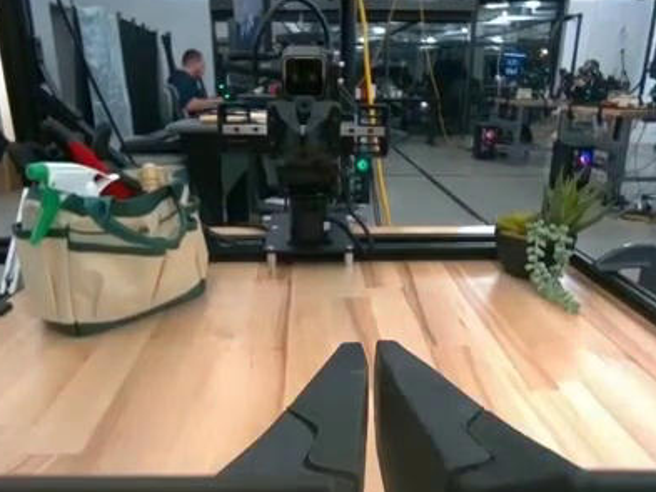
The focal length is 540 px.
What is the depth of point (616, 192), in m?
4.731
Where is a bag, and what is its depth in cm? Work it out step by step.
Position in the image: (114, 267)
Opposite edges: (22, 269), (200, 232)
Apparent span = √((200 - 22)² + (269 - 232)²) = 182 px
True span ≈ 17.8 cm
Distance from the camera = focal length · true span / apparent span = 540 · 17.8 / 182 = 52.8 cm
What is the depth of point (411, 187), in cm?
533.9
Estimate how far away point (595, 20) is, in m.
5.491
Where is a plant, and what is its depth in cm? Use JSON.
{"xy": [575, 209], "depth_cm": 66.8}
